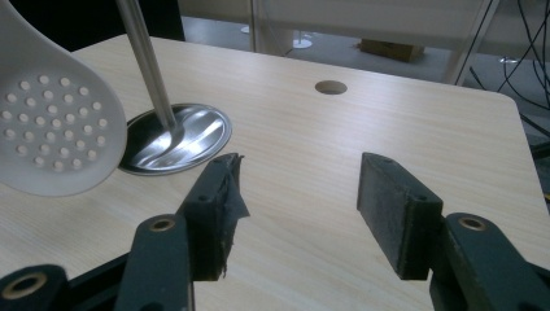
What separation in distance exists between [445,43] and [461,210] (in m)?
1.419

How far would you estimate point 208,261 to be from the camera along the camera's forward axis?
0.243 ft

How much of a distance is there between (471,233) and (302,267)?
0.564 ft

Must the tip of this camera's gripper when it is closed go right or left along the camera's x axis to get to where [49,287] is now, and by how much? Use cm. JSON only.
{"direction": "left", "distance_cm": 4.9}

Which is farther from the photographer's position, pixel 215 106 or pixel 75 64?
pixel 215 106

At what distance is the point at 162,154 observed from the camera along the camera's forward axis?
31.9cm

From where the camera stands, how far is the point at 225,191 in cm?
8.2

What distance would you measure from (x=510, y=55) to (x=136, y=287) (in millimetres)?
1700

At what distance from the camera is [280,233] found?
0.242m

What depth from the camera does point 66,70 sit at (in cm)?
19.9

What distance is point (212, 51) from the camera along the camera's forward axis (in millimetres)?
567

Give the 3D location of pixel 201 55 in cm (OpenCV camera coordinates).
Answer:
(-14.3, -19.7, 55.3)

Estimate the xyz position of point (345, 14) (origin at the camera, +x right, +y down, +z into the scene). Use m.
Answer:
(0.358, -0.706, 1.410)

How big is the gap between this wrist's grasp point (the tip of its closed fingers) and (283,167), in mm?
192

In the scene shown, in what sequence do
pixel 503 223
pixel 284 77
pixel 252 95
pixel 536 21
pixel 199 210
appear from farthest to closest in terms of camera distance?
pixel 536 21 > pixel 284 77 > pixel 252 95 > pixel 503 223 > pixel 199 210

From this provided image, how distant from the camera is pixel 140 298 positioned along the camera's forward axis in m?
0.047

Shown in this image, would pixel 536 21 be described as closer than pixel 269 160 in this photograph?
No

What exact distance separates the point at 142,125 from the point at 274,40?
153.4 cm

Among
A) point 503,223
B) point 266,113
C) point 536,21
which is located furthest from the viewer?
point 536,21

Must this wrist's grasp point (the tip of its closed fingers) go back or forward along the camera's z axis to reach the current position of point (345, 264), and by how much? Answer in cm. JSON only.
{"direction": "forward", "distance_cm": 10.6}

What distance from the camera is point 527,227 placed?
23.6 cm

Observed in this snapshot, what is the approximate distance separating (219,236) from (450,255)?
0.055m

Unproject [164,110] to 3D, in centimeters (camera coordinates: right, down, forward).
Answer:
(-12.9, -5.2, 32.8)

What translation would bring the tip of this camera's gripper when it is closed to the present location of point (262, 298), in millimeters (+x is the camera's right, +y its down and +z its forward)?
(-17, 97, 89)

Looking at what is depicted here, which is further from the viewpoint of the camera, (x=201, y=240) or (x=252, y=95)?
(x=252, y=95)

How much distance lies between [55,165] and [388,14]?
59.80 inches

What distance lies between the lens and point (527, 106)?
1.439 m
